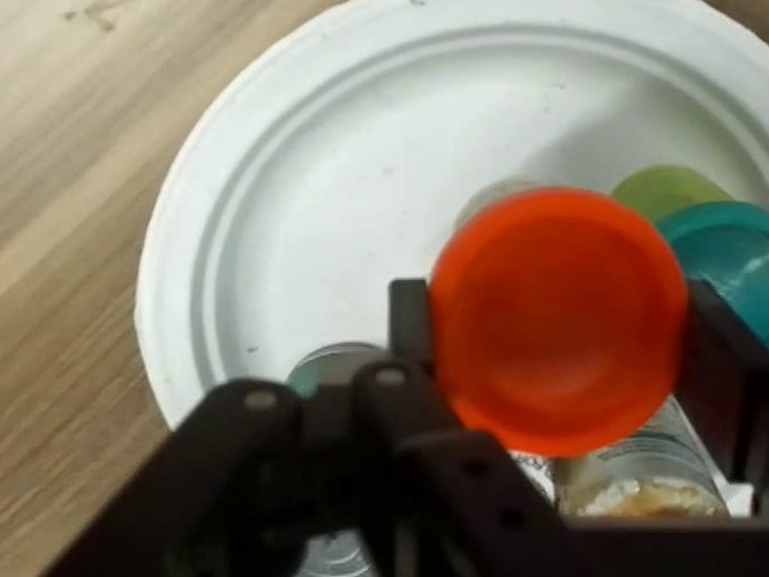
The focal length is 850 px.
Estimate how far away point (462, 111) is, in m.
0.249
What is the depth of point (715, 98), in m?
0.231
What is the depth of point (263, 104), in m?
0.231
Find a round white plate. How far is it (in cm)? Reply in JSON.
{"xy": [494, 73], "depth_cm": 24.2}
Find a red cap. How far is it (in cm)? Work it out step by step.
Location: (556, 277)
Endpoints: (558, 188), (558, 455)
Size in pixels = 455 − 188 = 267 px
Physical size ≈ 5.1 cm
Depth = focal length × physical size ÷ size in pixels = 850 × 5.1 ÷ 267 = 16.2 cm
